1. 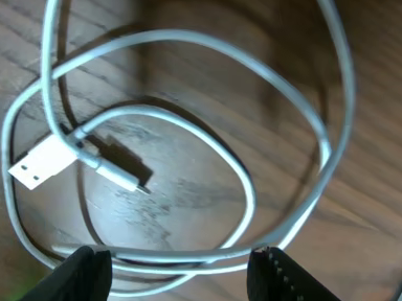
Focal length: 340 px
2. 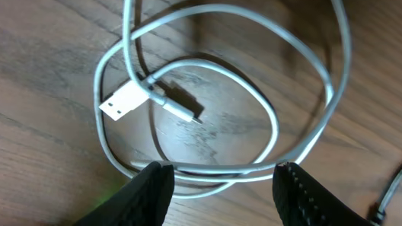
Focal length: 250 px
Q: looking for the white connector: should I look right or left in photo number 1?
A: left
